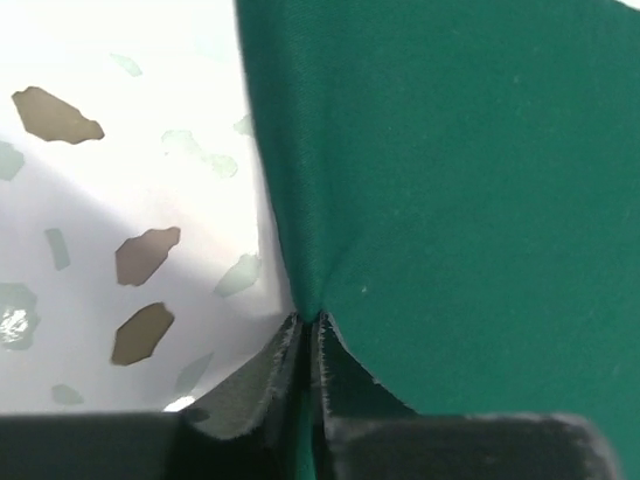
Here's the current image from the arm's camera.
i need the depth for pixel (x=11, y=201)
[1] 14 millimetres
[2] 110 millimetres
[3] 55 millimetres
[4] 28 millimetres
2
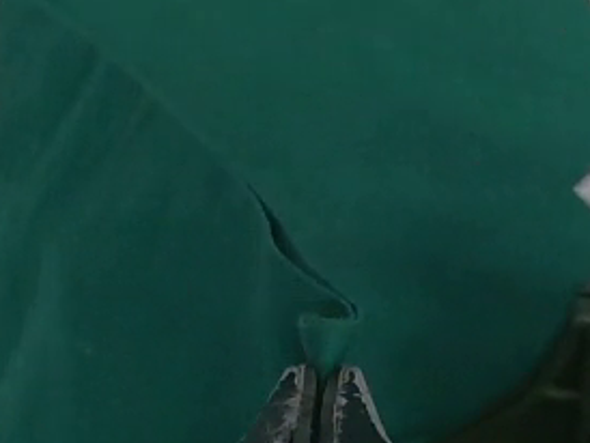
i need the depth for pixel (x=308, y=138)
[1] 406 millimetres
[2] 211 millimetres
1
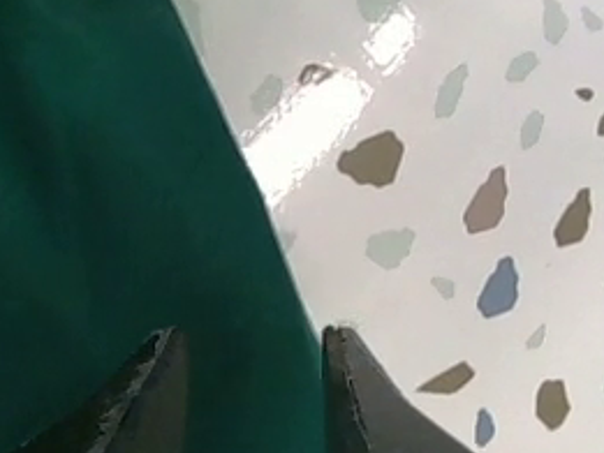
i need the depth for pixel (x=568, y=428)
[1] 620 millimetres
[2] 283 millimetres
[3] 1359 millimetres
2
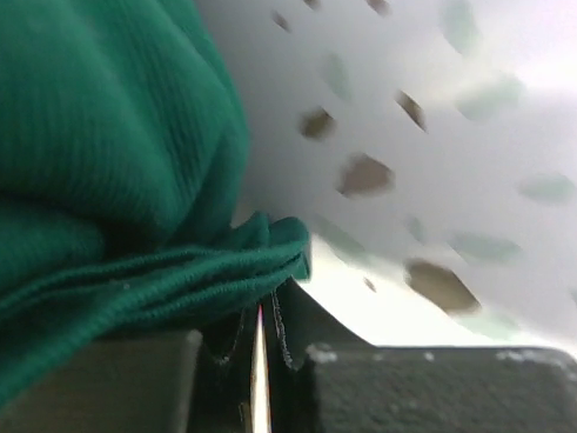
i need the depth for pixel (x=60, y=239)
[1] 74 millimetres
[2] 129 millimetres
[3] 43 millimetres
1
